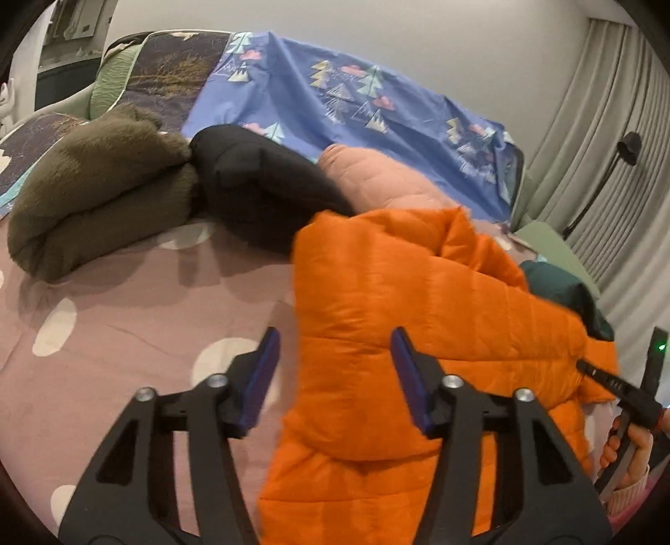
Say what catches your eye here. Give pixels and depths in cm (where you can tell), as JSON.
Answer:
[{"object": "blue patterned quilt", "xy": [344, 109], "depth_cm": 83.4}, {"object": "black garment", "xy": [260, 189], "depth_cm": 21.5}, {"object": "olive fleece", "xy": [92, 197]}, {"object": "pink garment", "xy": [377, 180], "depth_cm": 32.3}, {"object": "orange puffer jacket", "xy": [411, 302]}]

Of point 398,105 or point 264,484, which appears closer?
point 264,484

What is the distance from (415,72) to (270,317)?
1.22m

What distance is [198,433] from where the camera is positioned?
5.0 centimetres

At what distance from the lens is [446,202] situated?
294 mm

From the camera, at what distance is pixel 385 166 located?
340 mm

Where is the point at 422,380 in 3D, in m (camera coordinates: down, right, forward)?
(0.037, 0.029, 0.076)

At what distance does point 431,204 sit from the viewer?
0.27 m

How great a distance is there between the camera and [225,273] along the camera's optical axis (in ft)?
0.76

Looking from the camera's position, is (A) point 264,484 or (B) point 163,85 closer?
(A) point 264,484

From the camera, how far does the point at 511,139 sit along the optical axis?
0.94 metres

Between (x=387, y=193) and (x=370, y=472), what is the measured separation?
0.959 feet

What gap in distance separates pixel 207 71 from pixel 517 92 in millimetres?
1552

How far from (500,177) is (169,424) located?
1350 mm

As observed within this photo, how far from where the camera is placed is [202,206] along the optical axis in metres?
0.27

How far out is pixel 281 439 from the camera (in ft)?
0.48

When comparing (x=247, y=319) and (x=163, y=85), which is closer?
(x=247, y=319)

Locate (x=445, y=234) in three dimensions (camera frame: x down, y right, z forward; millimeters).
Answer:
(-34, 115, 246)
